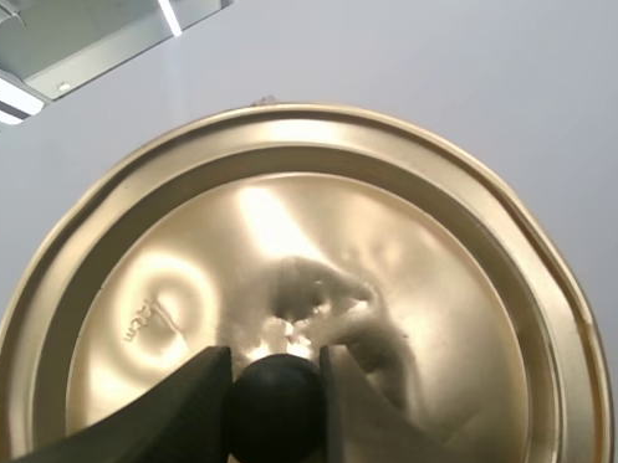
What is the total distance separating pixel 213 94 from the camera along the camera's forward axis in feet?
1.144

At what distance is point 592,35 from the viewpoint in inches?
14.13

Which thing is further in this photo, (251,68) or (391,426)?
(251,68)

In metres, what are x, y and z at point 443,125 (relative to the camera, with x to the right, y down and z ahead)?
(0.098, -0.077, 0.350)

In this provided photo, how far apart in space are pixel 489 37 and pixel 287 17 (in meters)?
0.150

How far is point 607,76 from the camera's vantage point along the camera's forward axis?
357mm

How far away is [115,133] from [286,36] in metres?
0.141

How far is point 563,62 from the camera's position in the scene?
35.7cm

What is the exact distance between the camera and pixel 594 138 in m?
0.355

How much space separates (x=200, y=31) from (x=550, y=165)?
0.275 meters

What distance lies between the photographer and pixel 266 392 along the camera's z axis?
118mm

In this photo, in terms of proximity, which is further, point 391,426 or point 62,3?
point 62,3

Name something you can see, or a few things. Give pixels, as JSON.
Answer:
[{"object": "round golden lid", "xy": [295, 235]}]

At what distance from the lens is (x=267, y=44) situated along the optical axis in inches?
13.93

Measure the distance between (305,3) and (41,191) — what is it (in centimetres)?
23.1

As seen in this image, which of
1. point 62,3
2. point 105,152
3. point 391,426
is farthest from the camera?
point 62,3

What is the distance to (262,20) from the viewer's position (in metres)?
0.356

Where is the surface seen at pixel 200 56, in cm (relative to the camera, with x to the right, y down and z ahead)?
(-7.7, -12.6, 35.2)
